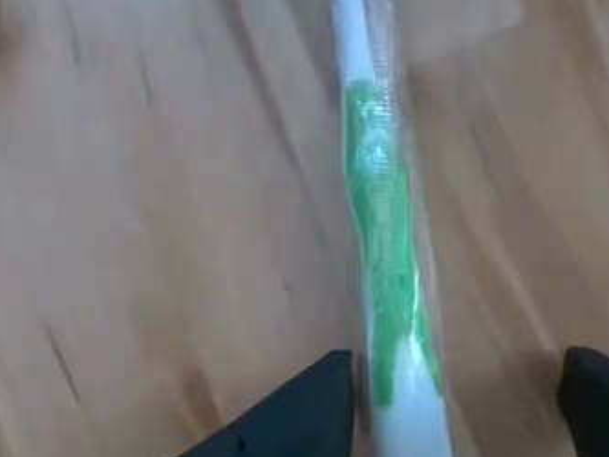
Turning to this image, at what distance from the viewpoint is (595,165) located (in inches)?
3.42

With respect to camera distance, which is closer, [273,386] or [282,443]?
[282,443]

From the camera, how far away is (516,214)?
0.09 metres

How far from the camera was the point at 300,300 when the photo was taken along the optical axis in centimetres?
9.3

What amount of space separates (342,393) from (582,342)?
3.8 cm

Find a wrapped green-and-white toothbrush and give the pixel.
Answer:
[388,287]

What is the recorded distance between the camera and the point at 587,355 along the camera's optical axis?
83mm

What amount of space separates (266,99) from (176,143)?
1.6 cm

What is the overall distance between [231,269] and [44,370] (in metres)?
0.04

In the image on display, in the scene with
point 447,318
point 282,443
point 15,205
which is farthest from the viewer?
point 15,205

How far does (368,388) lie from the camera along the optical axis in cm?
8.9

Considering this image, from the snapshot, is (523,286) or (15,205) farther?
(15,205)

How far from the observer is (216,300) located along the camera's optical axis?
0.10 metres

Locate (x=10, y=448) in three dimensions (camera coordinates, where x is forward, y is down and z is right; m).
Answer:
(0.106, 0.037, -0.048)

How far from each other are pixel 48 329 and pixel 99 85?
0.136ft

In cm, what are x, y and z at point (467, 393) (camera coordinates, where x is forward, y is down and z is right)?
(8.8, 2.6, 2.5)

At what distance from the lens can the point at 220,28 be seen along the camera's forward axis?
10.1cm

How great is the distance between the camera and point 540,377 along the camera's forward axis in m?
0.09
